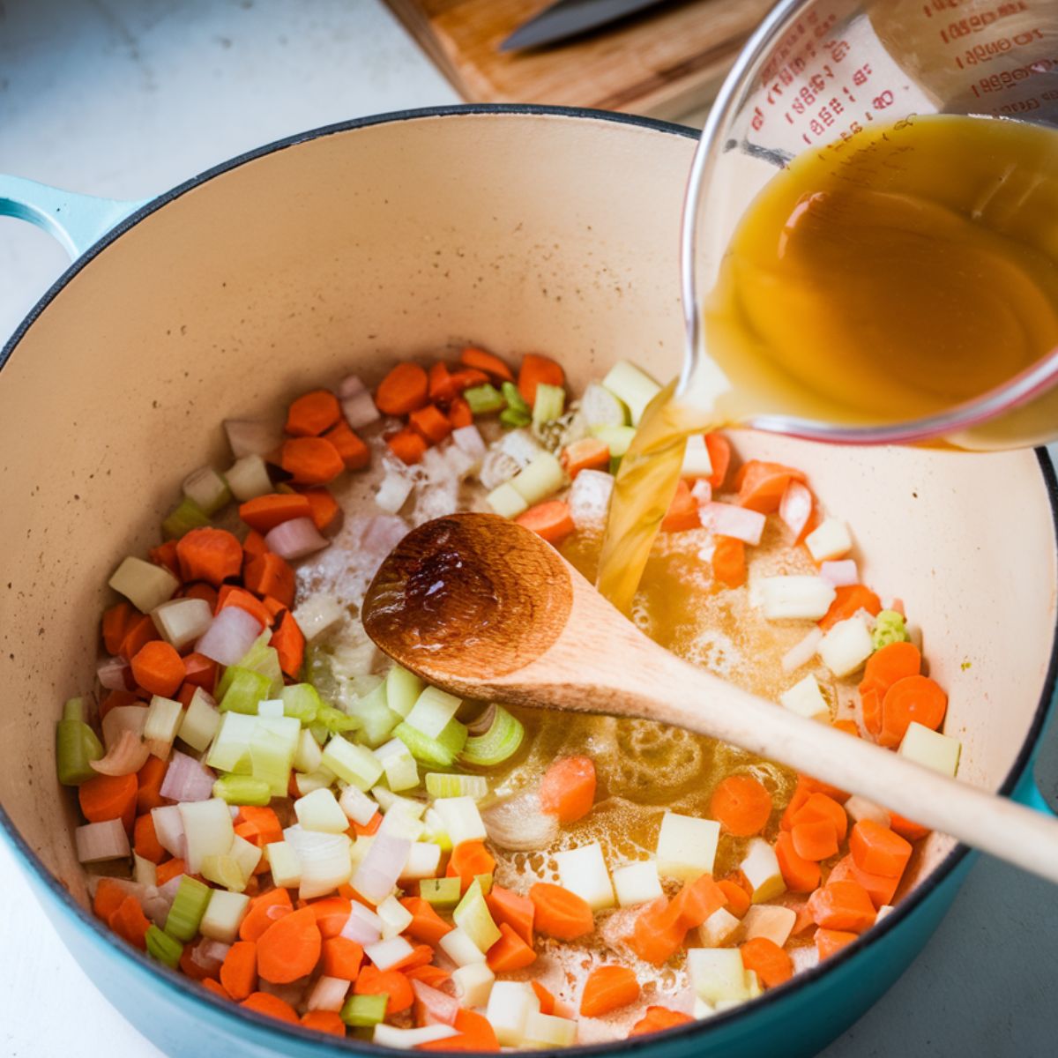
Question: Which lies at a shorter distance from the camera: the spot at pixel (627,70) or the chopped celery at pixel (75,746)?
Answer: The chopped celery at pixel (75,746)

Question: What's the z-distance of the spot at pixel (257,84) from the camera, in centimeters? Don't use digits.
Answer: Fifty-seven centimetres

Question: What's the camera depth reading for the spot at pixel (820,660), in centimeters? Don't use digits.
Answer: Forty-seven centimetres

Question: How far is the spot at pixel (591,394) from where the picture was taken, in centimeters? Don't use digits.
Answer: Fifty-one centimetres

